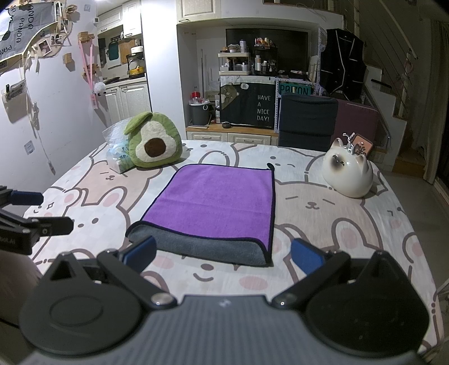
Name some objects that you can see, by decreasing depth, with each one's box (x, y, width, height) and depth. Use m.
black trash bin: [190, 102, 19, 24], 2.309 m
green license plate: [279, 82, 33, 13], 1.878 m
black television: [226, 28, 83, 46], 1.877 m
black jacket: [320, 29, 46, 71], 1.496 m
dark fabric chair: [278, 93, 60, 59], 1.221 m
avocado plush toy: [123, 112, 59, 56], 0.620 m
clear plastic bag: [102, 118, 33, 55], 0.613 m
purple towel: [141, 164, 134, 102], 0.474 m
white cat figurine: [322, 138, 51, 60], 0.473 m

